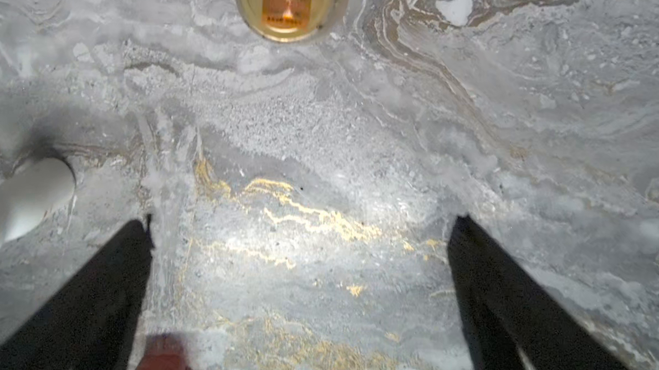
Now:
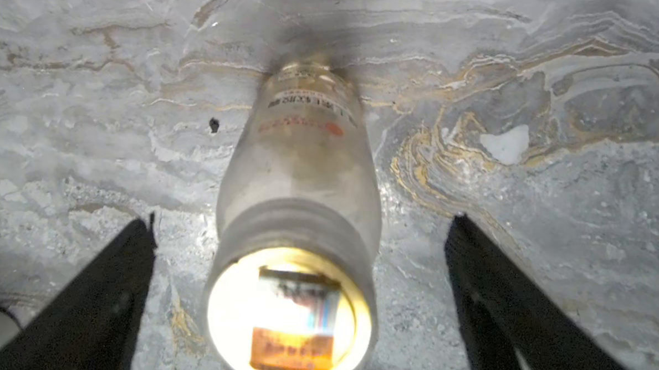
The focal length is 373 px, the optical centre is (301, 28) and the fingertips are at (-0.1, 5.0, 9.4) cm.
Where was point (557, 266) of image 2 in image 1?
[503, 115]
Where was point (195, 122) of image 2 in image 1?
out of view
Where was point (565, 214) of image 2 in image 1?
[505, 67]
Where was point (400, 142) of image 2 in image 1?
[376, 7]
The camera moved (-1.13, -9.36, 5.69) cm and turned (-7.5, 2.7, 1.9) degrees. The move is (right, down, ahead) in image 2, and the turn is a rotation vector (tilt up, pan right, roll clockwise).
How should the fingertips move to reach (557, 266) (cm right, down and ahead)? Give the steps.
In image 1: (503, 115)
Lens distortion: small
Corrected for the turn = (503, 115) rotated by (7.5, -2.7, -1.9) degrees = (479, 57)
Disparity in y = 57 − 266 = -209 px
Pixels from centre = 57 − 28 = 29 px
Depth = (focal length × move down − pixels from centre × move ahead) ÷ disparity = (373 × (-9.36) − 29 × 5.69) ÷ (-209) = (-3491.28 − 165.01) ÷ (-209) = -3656.29 ÷ (-209) = 17.5 cm
Right of the camera ≈ 12.1 cm
Down from the camera ≈ 10.5 cm
Offset = (right, down, depth) − fingertips = (12.1, 10.5, 17.5) − (-0.1, 5.0, 9.4) = (12.2, 5.5, 8.1) cm
Between the fingers? no
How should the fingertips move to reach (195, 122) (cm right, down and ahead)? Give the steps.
In image 1: out of view, so can't triangulate
Estimated depth ≈ 18.0 cm
Right of the camera ≈ -5.1 cm
Down from the camera ≈ 4.2 cm
Offset = (right, down, depth) − fingertips = (-5.1, 4.2, 18.0) − (-0.1, 5.0, 9.4) = (-5.0, -0.8, 8.6) cm
Between the fingers? no
